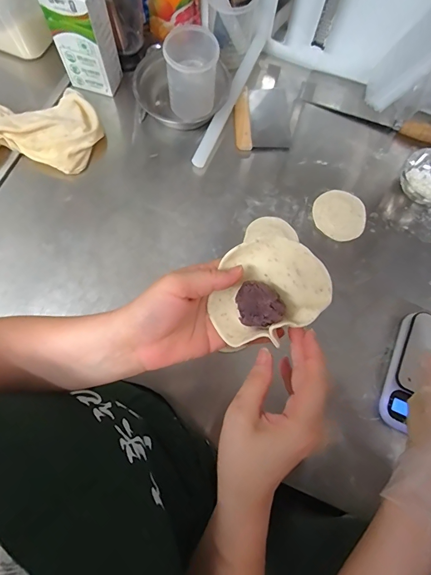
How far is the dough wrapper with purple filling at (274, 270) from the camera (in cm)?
30.6
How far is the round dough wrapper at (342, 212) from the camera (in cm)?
69.9
